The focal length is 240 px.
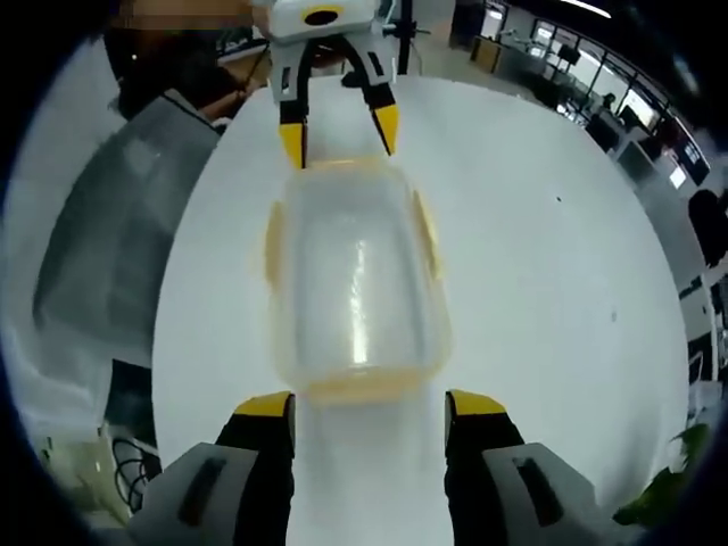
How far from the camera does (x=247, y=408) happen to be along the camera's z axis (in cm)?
8.4

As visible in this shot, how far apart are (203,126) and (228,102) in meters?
0.45

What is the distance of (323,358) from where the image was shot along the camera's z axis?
19.6 cm

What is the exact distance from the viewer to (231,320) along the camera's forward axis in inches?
8.11

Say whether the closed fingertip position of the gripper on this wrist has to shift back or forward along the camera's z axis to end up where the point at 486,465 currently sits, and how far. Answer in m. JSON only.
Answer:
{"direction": "back", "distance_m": 0.079}

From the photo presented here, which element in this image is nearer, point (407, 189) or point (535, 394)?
point (535, 394)

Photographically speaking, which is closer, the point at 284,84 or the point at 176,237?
the point at 284,84

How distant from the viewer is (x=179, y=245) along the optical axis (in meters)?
0.24

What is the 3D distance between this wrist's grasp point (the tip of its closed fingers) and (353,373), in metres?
0.07

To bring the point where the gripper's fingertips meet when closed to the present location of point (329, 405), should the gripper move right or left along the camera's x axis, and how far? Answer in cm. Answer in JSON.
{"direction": "left", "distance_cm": 4.3}

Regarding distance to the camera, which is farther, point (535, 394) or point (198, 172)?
point (198, 172)

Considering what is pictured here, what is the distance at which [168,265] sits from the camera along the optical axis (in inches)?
9.00

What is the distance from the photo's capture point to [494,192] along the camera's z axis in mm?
284

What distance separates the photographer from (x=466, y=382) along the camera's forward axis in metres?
0.19

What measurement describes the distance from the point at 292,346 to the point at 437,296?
14.0 centimetres

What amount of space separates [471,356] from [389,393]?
0.266 ft

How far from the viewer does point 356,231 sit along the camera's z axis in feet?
0.82

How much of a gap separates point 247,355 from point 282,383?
0.141 ft

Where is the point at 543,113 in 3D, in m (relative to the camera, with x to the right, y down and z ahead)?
(0.585, -0.558, 0.493)

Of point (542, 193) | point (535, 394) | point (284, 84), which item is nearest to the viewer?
point (284, 84)

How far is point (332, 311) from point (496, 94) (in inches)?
30.36

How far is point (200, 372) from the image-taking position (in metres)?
0.18

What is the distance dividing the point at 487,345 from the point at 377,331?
0.11m

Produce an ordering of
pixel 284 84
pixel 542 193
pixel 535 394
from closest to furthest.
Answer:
pixel 284 84 < pixel 535 394 < pixel 542 193

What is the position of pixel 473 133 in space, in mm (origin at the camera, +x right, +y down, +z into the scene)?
(193, -268, 350)

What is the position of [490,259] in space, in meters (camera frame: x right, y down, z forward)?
(0.134, -0.022, 0.239)

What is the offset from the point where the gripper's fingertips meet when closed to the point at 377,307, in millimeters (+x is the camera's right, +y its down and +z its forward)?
(-3, -31, 88)
